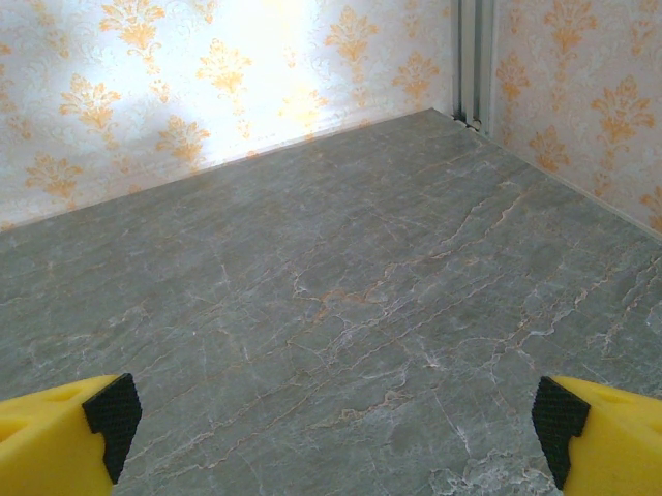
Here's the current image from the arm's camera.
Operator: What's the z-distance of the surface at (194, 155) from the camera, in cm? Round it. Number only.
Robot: 47
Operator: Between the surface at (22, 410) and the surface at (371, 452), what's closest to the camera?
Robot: surface at (22, 410)
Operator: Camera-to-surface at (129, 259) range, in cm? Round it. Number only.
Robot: 34
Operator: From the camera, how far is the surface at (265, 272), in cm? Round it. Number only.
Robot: 30
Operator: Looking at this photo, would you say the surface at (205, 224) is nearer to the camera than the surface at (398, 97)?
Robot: Yep
